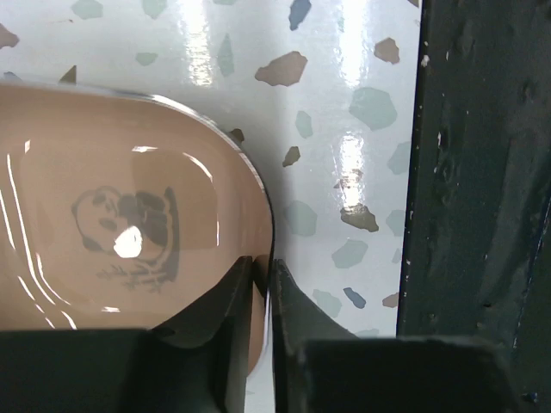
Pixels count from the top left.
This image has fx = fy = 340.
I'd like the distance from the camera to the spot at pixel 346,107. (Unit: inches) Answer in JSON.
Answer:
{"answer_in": 5.5}
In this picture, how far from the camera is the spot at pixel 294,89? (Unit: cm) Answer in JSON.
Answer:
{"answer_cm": 13.8}
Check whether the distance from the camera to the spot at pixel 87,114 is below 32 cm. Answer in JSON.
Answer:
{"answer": true}
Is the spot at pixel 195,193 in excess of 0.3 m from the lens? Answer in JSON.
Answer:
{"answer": false}
